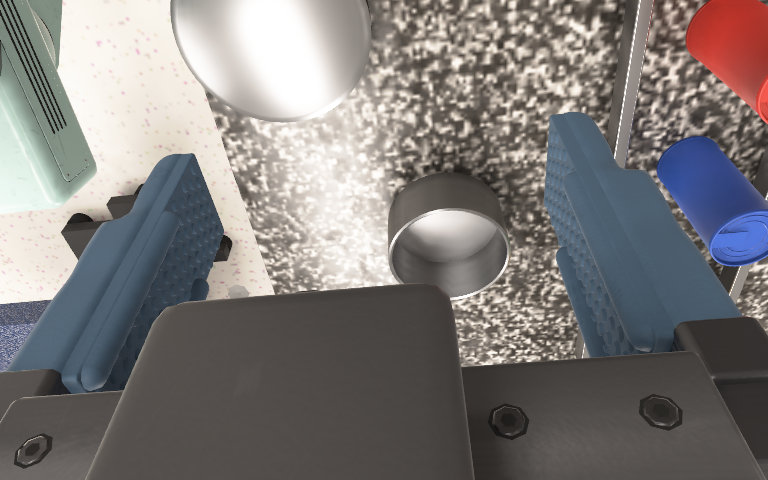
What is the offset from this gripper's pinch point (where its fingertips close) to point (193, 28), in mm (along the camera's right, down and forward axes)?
(-139, -140, 258)

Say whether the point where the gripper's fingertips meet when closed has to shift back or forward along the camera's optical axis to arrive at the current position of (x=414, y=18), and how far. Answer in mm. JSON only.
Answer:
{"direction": "forward", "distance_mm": 264}

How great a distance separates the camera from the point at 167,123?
149.8 cm

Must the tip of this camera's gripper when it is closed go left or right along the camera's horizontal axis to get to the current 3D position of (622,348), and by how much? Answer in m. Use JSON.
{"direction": "right", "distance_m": 0.047}

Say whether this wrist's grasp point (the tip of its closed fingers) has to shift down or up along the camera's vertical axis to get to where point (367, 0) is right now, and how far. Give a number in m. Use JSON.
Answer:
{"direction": "up", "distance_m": 0.160}

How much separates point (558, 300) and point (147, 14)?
1190mm

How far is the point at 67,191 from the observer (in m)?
0.60

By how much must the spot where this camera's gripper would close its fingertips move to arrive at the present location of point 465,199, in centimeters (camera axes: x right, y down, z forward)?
(7.3, -1.7, 32.1)

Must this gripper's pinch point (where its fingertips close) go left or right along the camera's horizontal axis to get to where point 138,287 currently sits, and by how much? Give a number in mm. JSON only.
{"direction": "left", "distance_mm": 47}

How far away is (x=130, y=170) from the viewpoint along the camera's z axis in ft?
5.23

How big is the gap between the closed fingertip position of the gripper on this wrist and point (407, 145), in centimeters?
34.1

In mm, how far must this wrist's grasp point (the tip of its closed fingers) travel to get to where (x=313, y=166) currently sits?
357

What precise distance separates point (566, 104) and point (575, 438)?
0.44m

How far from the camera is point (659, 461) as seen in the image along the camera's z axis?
6.1 centimetres

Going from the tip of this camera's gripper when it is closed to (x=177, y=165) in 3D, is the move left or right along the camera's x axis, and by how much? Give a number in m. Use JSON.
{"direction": "left", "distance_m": 0.052}

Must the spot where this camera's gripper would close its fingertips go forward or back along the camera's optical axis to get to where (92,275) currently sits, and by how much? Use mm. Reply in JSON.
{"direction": "back", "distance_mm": 43}

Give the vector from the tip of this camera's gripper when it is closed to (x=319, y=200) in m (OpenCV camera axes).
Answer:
(-0.058, -0.020, 0.372)

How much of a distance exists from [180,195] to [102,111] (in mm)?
1540

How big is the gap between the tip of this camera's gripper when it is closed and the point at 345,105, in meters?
0.33

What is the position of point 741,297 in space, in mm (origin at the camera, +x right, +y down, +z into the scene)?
(391, 63, 609)
